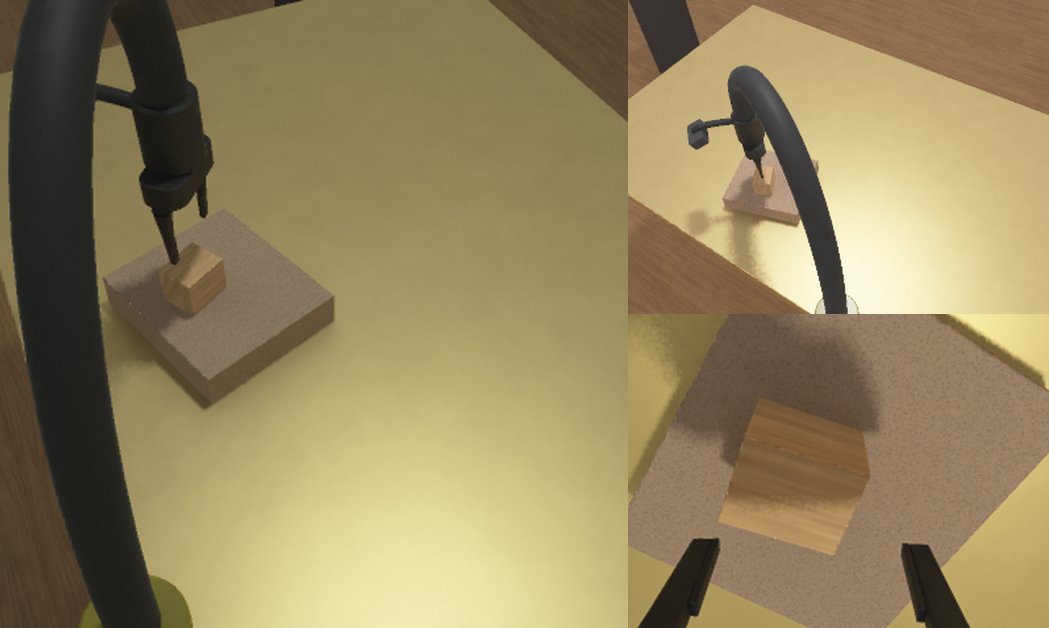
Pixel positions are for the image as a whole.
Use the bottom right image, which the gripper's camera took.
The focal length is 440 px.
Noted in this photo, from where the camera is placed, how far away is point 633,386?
0.24 m

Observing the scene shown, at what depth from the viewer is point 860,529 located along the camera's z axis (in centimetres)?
23.8

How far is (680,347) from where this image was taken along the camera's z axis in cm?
22.6

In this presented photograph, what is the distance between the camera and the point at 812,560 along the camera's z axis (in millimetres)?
247

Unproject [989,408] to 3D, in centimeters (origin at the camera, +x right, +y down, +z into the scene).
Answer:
(7.0, -2.9, 20.5)

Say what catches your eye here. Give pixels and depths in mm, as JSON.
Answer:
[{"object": "box", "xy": [864, 380], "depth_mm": 196}, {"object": "block", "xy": [797, 478], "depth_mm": 172}]

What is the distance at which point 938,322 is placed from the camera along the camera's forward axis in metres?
0.18

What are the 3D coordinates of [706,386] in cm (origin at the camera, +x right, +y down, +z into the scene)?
(-6.0, -3.9, 19.6)

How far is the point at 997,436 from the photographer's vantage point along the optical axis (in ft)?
0.70

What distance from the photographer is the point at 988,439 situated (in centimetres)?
21.3

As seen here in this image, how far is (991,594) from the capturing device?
0.32 meters
